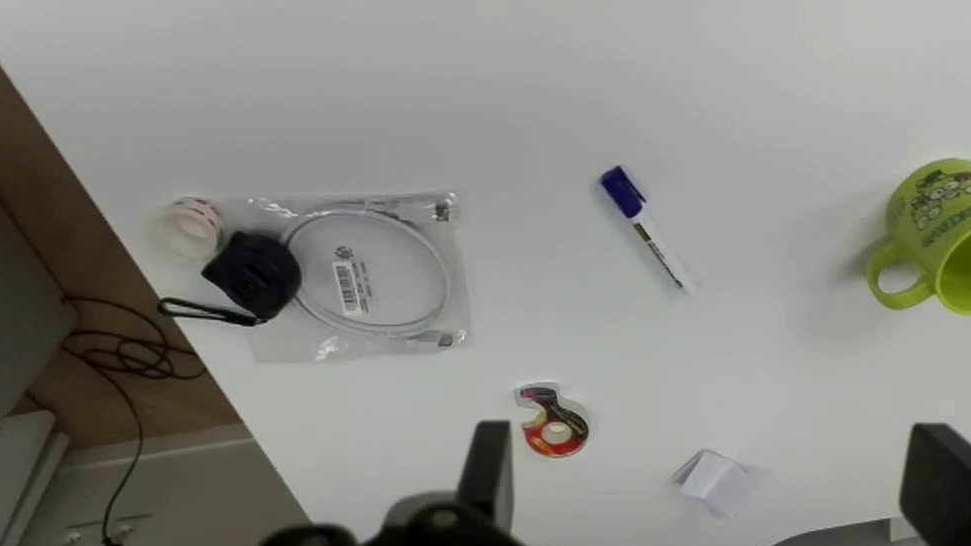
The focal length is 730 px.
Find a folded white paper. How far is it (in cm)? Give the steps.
Location: (717, 483)
Endpoints: (702, 502), (727, 457)
Apparent span = sqrt((727 - 702)^2 + (502 - 457)^2) = 51 px
Actual span: about 5.6 cm
Distance = focal length * actual span / apparent span = 730 * 5.6 / 51 = 80.2 cm
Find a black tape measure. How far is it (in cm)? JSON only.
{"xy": [254, 274], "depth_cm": 55.9}
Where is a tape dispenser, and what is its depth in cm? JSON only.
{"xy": [554, 419], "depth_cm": 71.5}
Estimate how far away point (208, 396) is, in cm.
160.2
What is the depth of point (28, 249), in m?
1.355
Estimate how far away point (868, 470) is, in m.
0.821
